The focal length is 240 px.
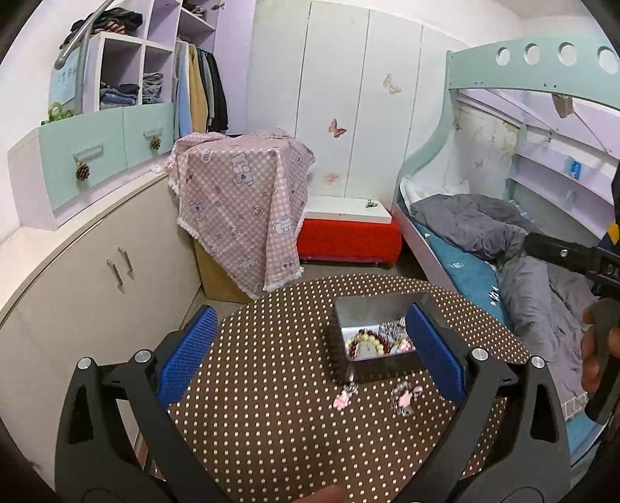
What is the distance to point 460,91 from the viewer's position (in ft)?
4.046

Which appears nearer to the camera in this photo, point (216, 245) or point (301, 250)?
point (216, 245)

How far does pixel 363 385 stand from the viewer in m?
0.249

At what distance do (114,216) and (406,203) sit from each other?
5.102 ft

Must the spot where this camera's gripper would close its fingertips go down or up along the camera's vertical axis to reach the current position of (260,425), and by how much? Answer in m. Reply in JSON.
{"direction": "down", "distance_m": 0.166}

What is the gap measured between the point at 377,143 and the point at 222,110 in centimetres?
103.7

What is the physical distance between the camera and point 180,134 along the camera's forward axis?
919 millimetres

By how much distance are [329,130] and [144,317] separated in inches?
57.88

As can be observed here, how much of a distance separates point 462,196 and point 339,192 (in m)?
0.882

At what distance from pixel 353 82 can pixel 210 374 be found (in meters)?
1.645

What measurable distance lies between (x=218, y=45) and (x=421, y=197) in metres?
1.685

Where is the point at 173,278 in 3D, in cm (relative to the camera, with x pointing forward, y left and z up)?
(92.4, 60.6, -17.1)

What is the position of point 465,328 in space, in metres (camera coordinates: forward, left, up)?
(0.323, -0.260, -0.150)

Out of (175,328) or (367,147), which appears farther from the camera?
(367,147)

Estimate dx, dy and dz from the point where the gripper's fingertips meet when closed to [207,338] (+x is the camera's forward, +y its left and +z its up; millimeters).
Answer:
(-34, 48, -11)

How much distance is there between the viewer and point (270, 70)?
49.06 inches

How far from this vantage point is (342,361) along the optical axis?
23.5 cm

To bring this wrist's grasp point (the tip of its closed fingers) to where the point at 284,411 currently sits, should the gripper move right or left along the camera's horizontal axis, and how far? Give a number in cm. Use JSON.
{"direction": "left", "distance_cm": 2.9}

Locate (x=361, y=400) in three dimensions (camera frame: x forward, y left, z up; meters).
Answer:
(0.232, -0.059, -0.190)

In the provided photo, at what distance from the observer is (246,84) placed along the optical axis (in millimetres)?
1238

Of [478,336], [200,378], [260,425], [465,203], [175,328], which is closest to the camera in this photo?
[260,425]

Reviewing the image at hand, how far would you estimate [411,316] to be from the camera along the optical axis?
0.102m

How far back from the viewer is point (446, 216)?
125.0 cm

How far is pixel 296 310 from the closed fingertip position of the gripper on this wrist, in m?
0.238

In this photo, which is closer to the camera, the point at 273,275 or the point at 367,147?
the point at 273,275

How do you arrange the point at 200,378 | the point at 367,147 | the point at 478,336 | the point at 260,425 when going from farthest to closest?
the point at 367,147
the point at 478,336
the point at 200,378
the point at 260,425

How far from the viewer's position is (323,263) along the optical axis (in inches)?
63.87
